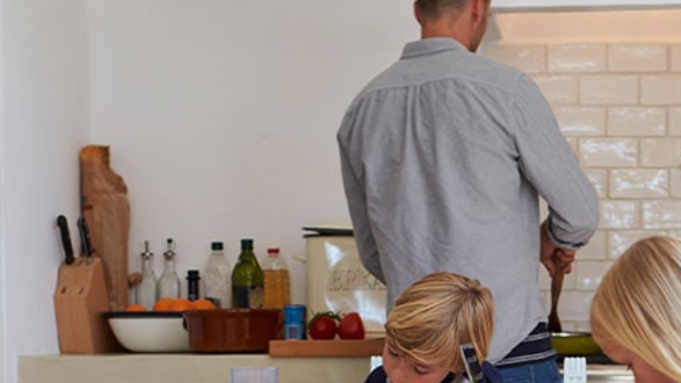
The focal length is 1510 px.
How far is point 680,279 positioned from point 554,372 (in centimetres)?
139

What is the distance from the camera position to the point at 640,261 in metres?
1.91

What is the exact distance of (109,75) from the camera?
477 cm

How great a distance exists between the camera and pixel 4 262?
403 cm

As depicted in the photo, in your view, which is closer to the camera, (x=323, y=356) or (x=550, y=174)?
(x=550, y=174)

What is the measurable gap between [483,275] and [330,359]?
94 cm

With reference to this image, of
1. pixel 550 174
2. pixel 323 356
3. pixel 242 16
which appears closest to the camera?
pixel 550 174

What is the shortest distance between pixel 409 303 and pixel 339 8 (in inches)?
88.8

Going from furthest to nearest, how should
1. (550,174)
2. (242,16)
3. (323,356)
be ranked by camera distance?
(242,16)
(323,356)
(550,174)

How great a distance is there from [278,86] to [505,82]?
160 centimetres

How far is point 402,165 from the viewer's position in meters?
3.27

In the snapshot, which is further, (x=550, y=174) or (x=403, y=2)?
(x=403, y=2)

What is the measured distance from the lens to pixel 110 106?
4759 millimetres

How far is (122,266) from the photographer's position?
459cm

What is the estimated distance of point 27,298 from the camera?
13.7 feet

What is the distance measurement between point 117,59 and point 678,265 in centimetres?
314

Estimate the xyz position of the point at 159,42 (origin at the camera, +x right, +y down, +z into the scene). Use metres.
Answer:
(-0.57, -0.47, 4.76)

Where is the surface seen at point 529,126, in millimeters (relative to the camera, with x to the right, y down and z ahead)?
(399, -136, 3199)

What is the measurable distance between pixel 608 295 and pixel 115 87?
3069mm

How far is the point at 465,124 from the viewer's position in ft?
10.5

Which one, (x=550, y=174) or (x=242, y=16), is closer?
(x=550, y=174)

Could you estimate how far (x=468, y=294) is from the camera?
8.54ft

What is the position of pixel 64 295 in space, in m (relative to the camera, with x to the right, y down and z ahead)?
(-0.80, 0.30, 4.35)
